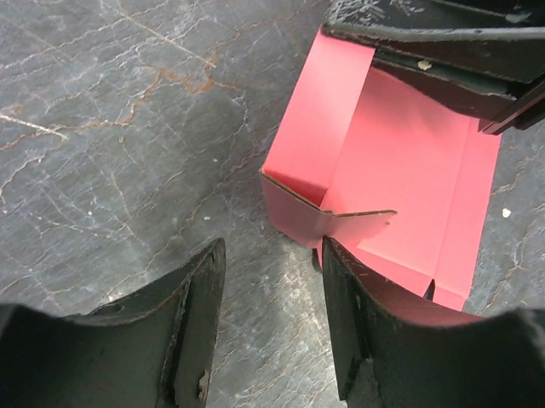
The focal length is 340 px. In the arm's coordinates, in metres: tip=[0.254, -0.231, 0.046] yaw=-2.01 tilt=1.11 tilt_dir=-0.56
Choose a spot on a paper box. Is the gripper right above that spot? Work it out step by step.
Paper box: at (373, 167)
Spot straight below the gripper: (258, 254)
Offset right in the picture ~ 0.071 m
Offset up in the picture ~ 0.053 m
Picture right, in the arm's axes = (cos(yaw), sin(yaw)) = (cos(-2.01), sin(-2.01)) = (-0.425, -0.905)
Picture up, in the arm's axes = (-sin(yaw), cos(yaw)) = (0.905, -0.425)
Move = offset right * picture right + offset up * picture up = 0.071 * (-0.425, -0.905) + 0.053 * (0.905, -0.425) = (0.018, -0.087) m
Target = tip + move = (0.254, -0.231) + (0.018, -0.087) = (0.272, -0.318) m
Length of the move = sqrt(0.018**2 + (-0.087)**2) = 0.089 m
Lined up (within 0.02 m)? 0.089 >= 0.02, so no
